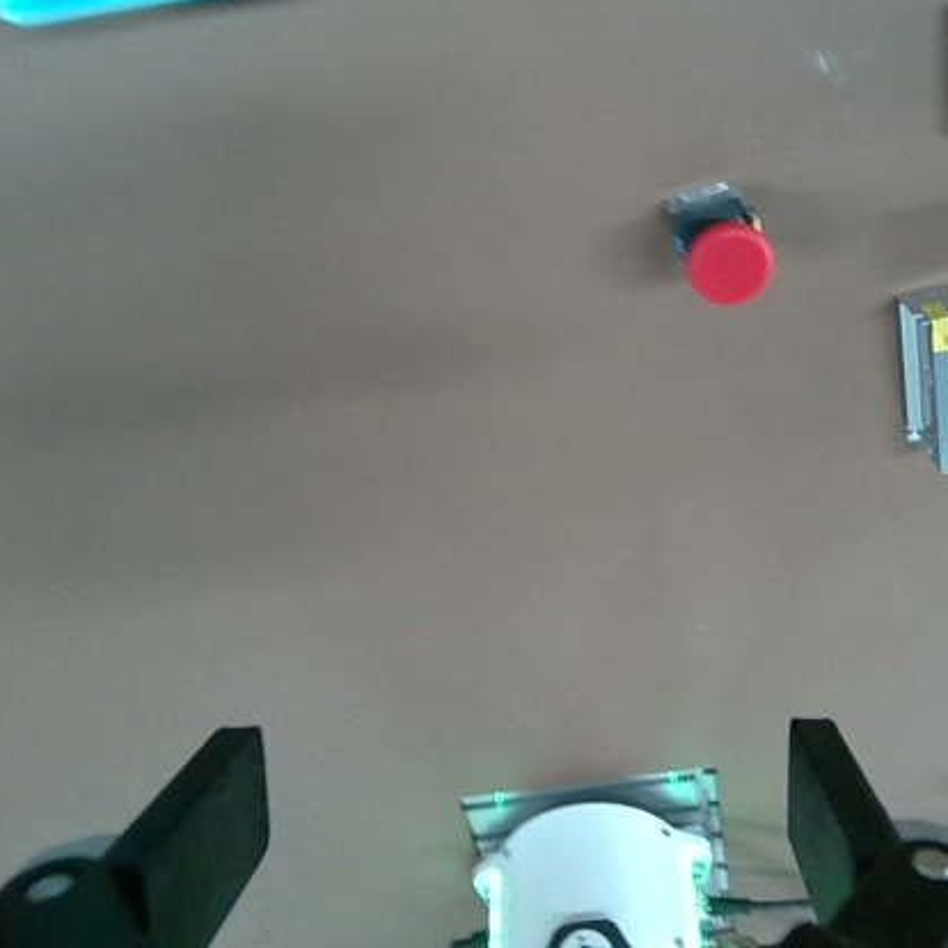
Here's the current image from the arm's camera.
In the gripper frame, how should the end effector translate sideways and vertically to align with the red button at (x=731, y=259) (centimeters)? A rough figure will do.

You'd move 7 centimeters right and 11 centimeters up.

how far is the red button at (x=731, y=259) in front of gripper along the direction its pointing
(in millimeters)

About 242 millimeters along the axis.

